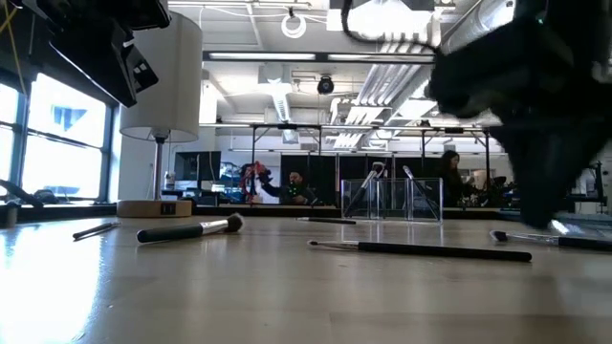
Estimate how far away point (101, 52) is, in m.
0.299
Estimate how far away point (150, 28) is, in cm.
36.4
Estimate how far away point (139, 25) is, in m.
0.348
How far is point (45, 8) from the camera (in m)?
0.273
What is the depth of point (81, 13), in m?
0.284
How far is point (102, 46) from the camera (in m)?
0.295
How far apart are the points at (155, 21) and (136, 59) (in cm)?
4.8
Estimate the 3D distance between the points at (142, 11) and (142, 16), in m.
0.007
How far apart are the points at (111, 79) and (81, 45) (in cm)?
4.4
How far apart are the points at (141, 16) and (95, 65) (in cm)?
8.3
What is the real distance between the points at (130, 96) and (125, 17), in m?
0.099
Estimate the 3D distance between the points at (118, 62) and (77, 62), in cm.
3.3
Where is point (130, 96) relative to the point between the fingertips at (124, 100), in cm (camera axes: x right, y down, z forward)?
0.3, -0.6, 0.4
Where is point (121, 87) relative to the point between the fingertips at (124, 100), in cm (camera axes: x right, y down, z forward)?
-0.1, -1.2, -0.4
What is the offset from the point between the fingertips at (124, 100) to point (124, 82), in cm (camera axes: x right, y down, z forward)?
-0.1, -1.8, 0.1
